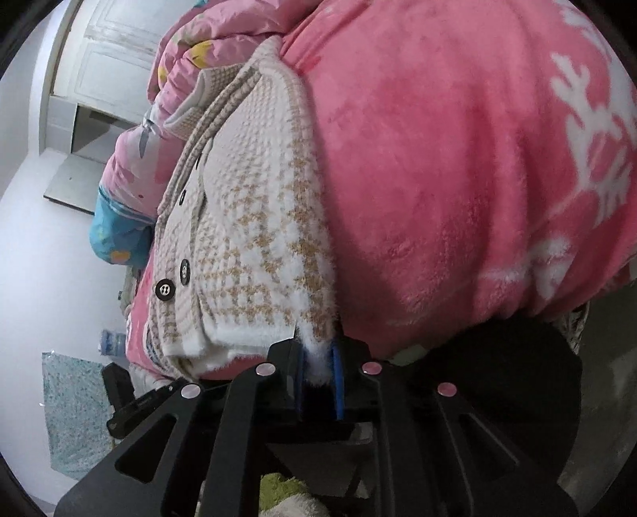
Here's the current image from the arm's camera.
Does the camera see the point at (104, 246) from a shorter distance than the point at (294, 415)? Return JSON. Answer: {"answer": false}
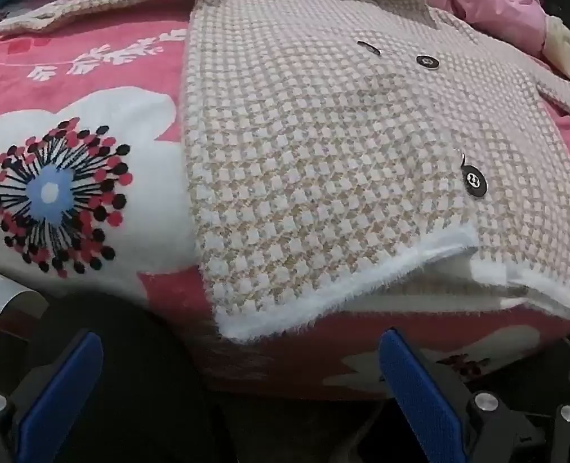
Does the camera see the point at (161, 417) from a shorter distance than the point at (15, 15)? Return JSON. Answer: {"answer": true}
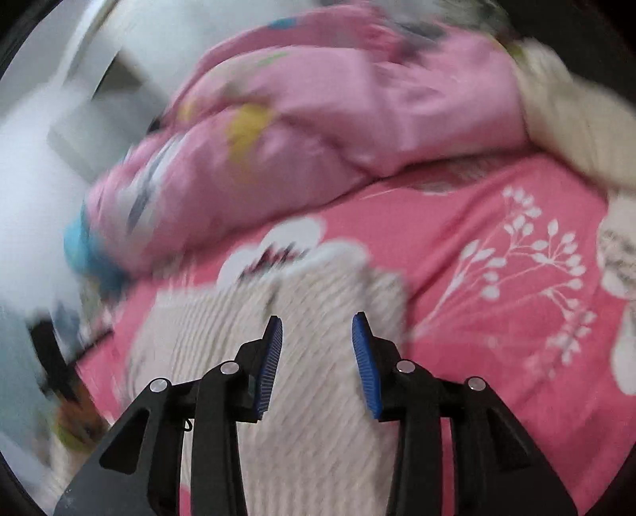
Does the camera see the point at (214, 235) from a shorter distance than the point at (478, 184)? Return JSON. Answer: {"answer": false}
